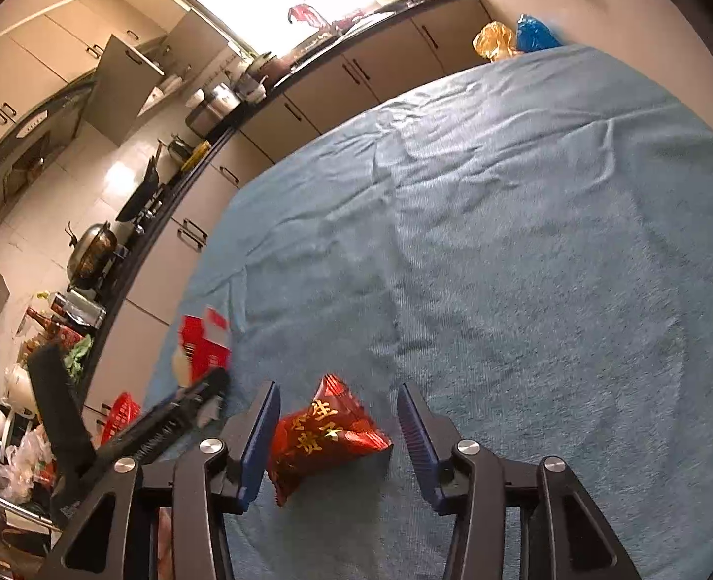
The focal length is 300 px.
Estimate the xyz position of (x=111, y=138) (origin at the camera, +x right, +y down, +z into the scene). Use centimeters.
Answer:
(-144.6, -95.8, 119.6)

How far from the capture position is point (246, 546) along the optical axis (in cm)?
13.4

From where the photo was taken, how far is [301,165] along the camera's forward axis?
0.427 m

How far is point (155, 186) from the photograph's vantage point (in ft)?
3.815

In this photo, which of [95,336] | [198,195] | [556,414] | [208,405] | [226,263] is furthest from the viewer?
[198,195]

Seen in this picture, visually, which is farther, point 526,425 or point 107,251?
point 107,251

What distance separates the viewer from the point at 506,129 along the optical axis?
0.712ft

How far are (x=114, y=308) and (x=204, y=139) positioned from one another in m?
1.217

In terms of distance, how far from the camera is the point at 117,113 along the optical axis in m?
1.058

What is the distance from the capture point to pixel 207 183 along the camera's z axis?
1213mm

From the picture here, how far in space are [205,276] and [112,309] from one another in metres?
0.669

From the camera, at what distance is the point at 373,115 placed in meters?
0.389

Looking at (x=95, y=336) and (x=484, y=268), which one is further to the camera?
(x=95, y=336)

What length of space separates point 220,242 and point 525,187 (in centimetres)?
42.7

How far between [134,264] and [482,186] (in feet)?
3.578

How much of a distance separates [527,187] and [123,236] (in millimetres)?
1711

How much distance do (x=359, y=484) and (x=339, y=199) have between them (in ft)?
0.836

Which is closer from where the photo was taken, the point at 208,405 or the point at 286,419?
the point at 286,419

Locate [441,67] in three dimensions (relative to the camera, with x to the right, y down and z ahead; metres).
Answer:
(0.402, -1.018, 1.064)

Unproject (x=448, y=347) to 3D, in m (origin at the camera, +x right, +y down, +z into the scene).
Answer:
(0.048, 0.030, 0.150)

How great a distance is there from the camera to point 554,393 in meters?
0.107

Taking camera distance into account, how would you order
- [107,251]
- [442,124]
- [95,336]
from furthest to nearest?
[107,251] → [95,336] → [442,124]

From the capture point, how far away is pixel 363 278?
8.43 inches
